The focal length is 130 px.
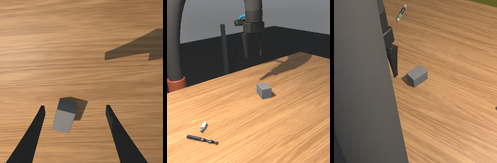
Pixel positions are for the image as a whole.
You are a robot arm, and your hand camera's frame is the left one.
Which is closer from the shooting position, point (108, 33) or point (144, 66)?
point (108, 33)

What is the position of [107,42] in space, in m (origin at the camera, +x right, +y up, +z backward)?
(0.053, 0.078, -0.262)

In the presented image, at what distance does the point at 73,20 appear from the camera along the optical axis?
0.793ft

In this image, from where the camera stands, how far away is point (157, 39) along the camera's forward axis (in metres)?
0.261

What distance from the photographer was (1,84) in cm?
29.9

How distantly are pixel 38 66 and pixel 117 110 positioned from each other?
228 millimetres

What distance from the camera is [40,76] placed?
11.45 inches

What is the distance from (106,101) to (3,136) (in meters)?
0.332

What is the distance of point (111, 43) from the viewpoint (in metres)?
0.262

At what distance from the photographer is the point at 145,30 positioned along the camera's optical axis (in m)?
0.253

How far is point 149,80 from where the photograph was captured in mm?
300

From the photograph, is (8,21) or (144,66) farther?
(144,66)

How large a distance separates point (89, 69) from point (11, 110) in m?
0.241

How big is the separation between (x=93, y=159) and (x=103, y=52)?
1.161 ft

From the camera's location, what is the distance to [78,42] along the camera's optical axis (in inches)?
10.21

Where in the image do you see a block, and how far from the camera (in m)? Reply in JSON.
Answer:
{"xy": [64, 115], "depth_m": 0.285}

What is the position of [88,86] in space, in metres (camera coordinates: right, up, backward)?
(0.017, -0.012, -0.305)
